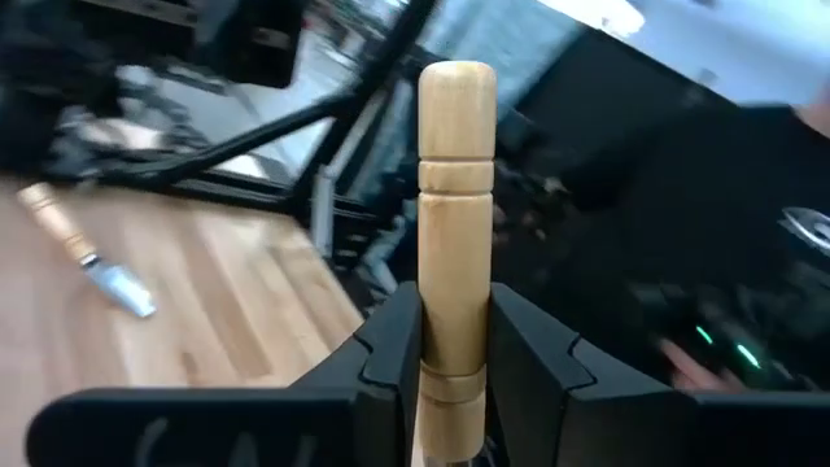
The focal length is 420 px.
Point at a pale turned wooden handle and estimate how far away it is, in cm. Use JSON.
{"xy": [454, 221], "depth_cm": 8.7}
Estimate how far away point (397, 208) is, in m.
0.96
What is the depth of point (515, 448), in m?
0.08
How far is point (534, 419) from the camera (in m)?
0.07
